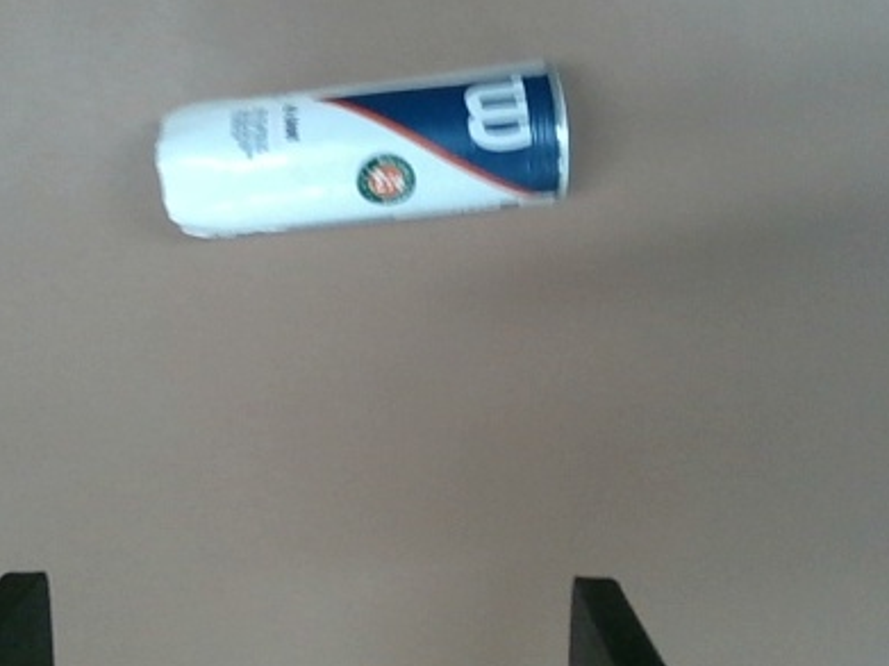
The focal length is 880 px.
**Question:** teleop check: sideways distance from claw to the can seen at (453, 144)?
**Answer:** Right: 5.3 cm.

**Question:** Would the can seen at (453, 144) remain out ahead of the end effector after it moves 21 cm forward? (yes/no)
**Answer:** Yes.

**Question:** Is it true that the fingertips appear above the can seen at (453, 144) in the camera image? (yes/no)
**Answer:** No.

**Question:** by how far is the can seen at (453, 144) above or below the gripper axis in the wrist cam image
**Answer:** Up: 11.1 cm.

